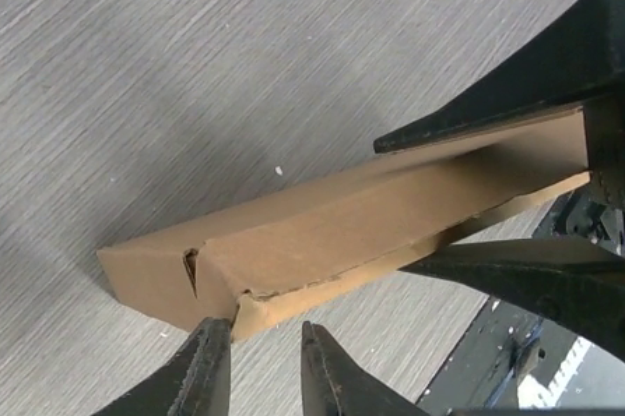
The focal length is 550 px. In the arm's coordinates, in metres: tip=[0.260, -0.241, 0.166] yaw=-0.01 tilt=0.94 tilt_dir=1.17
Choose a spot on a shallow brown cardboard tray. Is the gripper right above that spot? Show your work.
Shallow brown cardboard tray: pixel (257, 261)
Where the gripper would land: (264, 331)
Gap right in the image ≈ 0.001 m
Gap up in the image ≈ 0.019 m
Image right, in the arm's axes = (cos(yaw), sin(yaw)) = (cos(-0.01), sin(-0.01)) = (1.000, -0.010)
Image up, in the arm's axes = (-sin(yaw), cos(yaw)) = (0.010, 1.000)
Move = gap right × image right + gap up × image up = 0.001 × (1.000, -0.010) + 0.019 × (0.010, 1.000) = (0.001, 0.019) m
New position = tip + move = (0.260, -0.241) + (0.001, 0.019) = (0.261, -0.222) m
Length of the move = √(0.001² + 0.019²) = 0.019 m
Lined up (within 0.02 m)? 0.019 < 0.02, so yes
